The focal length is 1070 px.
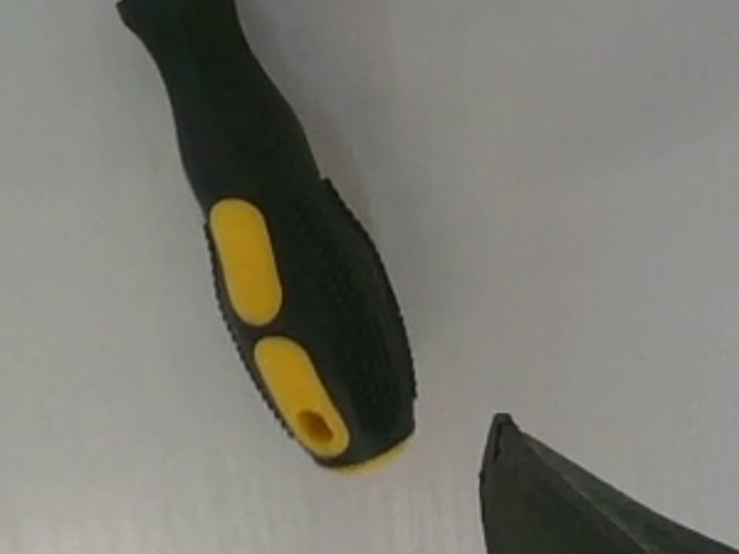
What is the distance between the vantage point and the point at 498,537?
0.14 metres

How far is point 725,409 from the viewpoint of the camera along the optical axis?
201 mm

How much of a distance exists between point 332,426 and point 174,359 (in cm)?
3.5

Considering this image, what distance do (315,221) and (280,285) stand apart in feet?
0.04

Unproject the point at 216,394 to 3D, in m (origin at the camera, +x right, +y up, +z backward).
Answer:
(-0.028, -0.021, -0.188)

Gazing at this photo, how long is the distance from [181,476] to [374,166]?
6.7 cm

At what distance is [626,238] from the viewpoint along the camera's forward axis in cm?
18.7

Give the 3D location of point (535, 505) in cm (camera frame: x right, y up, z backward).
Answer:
(1.8, -2.6, -12.5)

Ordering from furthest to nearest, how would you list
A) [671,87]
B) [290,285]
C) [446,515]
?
1. [446,515]
2. [671,87]
3. [290,285]

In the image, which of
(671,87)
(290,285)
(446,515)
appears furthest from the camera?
(446,515)

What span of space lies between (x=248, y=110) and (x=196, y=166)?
0.01 meters

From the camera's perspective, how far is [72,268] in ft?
0.58

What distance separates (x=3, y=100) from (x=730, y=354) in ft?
0.43

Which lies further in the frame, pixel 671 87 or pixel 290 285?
pixel 671 87

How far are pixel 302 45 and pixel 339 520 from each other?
0.288 ft

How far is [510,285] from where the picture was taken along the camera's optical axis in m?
0.19

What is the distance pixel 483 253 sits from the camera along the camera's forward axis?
0.18 metres

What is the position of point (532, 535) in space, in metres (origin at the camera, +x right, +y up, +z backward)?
(0.018, -0.030, -0.126)

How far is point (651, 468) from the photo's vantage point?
20.4 centimetres

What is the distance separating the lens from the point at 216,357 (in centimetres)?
18.5

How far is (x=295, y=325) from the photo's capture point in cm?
16.0

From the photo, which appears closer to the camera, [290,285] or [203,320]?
[290,285]

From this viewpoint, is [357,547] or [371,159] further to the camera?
[357,547]
